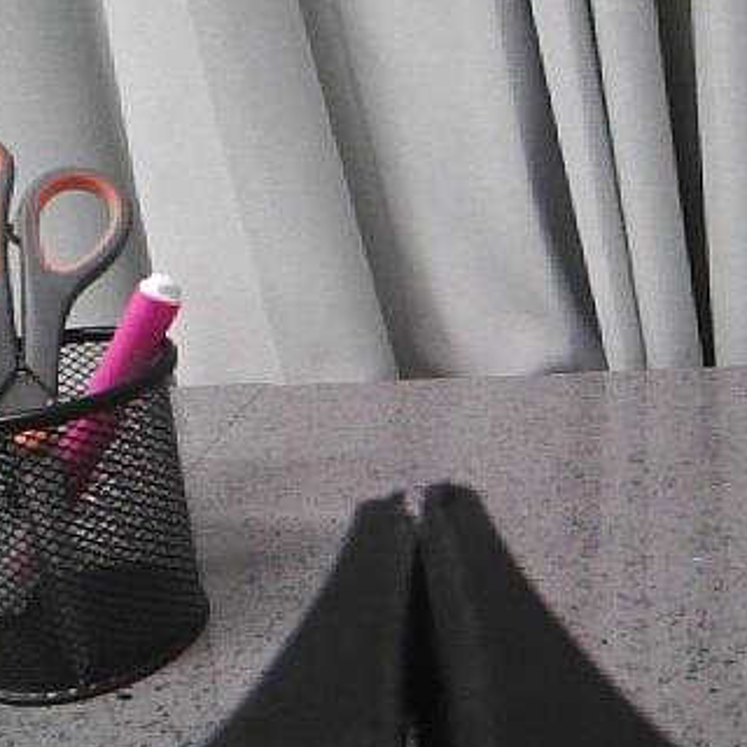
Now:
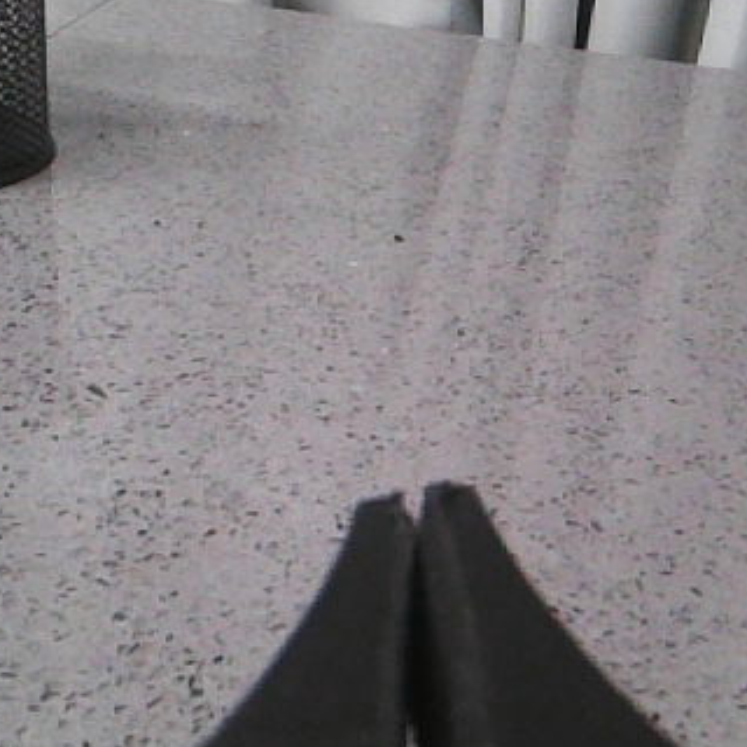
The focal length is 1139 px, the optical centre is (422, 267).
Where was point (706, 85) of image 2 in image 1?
out of view
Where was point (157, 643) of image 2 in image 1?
out of view
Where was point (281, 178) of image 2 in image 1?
hidden
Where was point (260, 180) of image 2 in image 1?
hidden
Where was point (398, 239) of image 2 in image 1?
hidden
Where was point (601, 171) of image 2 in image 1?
out of view
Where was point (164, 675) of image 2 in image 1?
out of view
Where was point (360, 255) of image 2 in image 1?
hidden
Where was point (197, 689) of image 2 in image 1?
out of view
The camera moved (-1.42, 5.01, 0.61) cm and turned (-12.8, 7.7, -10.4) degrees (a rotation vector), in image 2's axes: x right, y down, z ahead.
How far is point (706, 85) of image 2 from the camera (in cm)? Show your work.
In image 1: out of view, so can't triangulate
Depth ≈ 56.0 cm
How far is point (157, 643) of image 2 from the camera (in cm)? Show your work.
In image 1: out of view, so can't triangulate
Depth ≈ 20.7 cm
